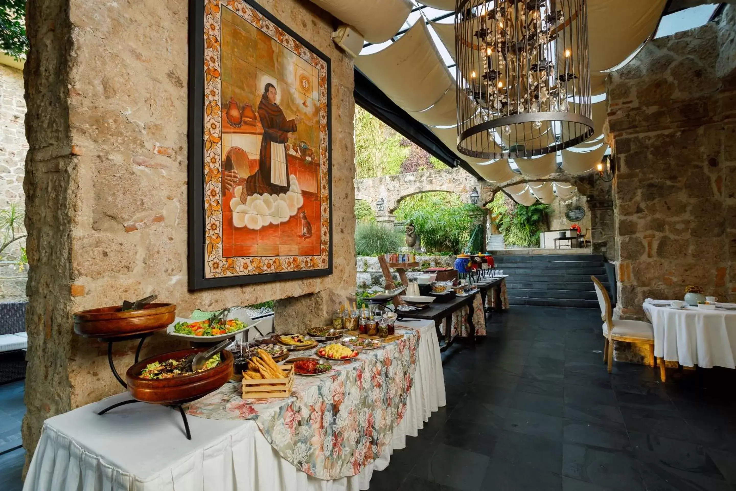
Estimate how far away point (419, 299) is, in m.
3.148
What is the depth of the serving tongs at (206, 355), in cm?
116.1
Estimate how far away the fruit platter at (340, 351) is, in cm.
185.7
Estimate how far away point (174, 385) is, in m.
1.024
